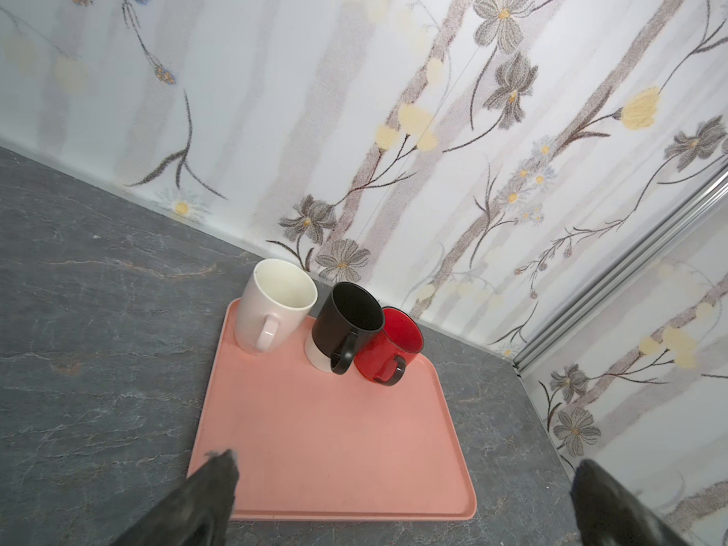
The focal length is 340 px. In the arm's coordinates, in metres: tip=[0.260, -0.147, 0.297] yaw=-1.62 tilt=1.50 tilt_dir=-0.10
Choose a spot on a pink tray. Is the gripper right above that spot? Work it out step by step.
Pink tray: pixel (326, 454)
Going straight down, the gripper lands: below the image
Gap right in the image ≈ 0.101 m
Gap up in the image ≈ 0.194 m
Image right, in the arm's axes = (cos(yaw), sin(yaw)) = (cos(-1.62), sin(-1.62)) = (-0.049, -0.999)
Image up, in the arm's axes = (-sin(yaw), cos(yaw)) = (0.999, -0.049)
Move = gap right × image right + gap up × image up = 0.101 × (-0.049, -0.999) + 0.194 × (0.999, -0.049) = (0.189, -0.110) m
Goal = tip + move = (0.260, -0.147) + (0.189, -0.110) = (0.449, -0.257) m
Length of the move = √(0.189² + (-0.110)²) = 0.219 m
Lined up (within 0.02 m)? 0.219 ≥ 0.02, so no
